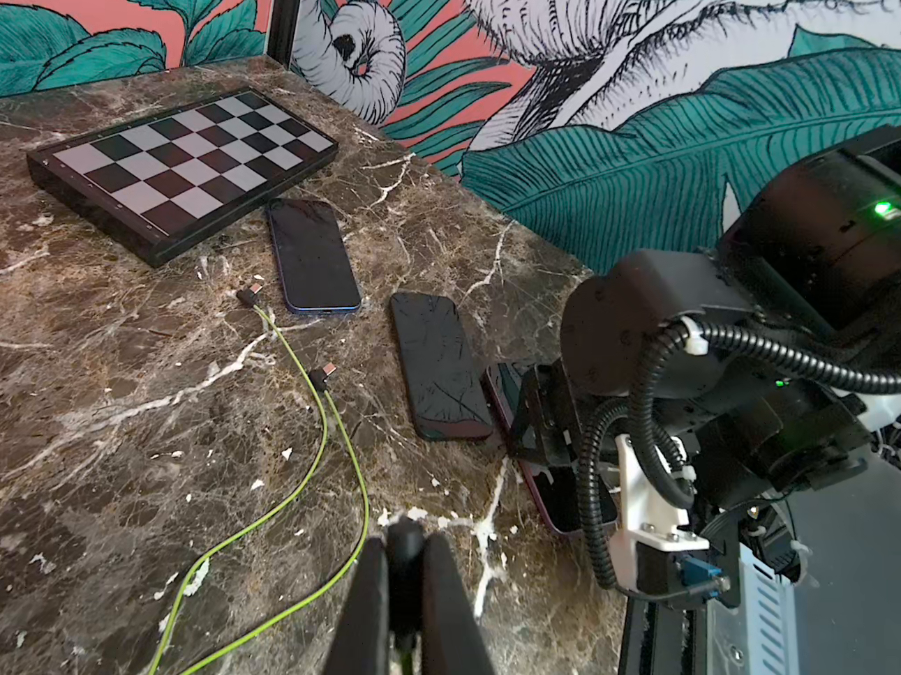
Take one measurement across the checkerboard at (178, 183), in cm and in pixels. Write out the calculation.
Physical size ≈ 28.2 cm
Endpoints: (79, 213), (328, 138)
Size in pixels = √((328 − 79)² + (213 − 138)²) = 260 px
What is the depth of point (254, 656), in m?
0.249
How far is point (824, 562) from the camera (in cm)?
43.0
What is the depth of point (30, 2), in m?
0.488
